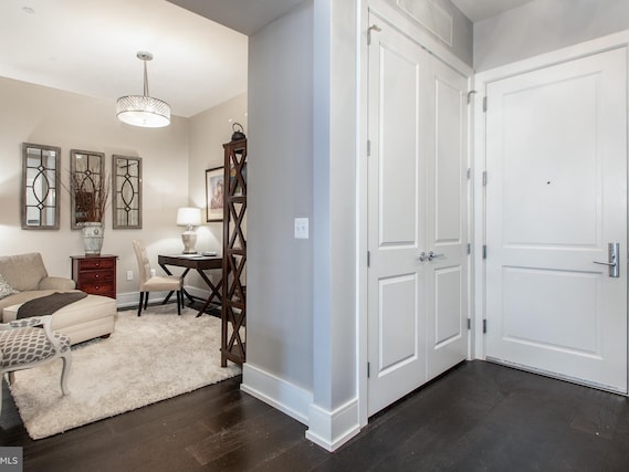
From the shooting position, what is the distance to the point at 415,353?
243 cm

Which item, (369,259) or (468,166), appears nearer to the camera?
(369,259)

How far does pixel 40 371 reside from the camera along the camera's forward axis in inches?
104

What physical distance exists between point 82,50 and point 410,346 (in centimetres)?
406

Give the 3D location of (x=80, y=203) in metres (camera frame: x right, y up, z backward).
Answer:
(-3.13, 0.43, -4.57)

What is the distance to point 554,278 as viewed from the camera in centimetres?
274

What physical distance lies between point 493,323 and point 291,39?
105 inches

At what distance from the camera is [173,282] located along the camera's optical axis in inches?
179

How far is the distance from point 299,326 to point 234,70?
319 cm

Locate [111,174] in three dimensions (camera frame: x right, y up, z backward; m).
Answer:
(-2.88, 0.87, -4.87)

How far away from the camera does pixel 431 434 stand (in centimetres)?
195

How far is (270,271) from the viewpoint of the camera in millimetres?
2312

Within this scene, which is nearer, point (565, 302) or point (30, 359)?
point (30, 359)

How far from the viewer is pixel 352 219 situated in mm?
1977

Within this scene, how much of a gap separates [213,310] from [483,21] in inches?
171

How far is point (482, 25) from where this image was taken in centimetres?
306

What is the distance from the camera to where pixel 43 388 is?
2350 mm

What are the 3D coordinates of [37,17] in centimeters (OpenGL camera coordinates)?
(-233, 183, -286)

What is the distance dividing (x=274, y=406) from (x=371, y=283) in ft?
3.26

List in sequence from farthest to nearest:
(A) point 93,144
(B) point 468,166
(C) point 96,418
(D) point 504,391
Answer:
(A) point 93,144 → (B) point 468,166 → (D) point 504,391 → (C) point 96,418

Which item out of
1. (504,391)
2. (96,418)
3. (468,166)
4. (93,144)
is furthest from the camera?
(93,144)

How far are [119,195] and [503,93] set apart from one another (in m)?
4.82

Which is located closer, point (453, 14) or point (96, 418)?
point (96, 418)
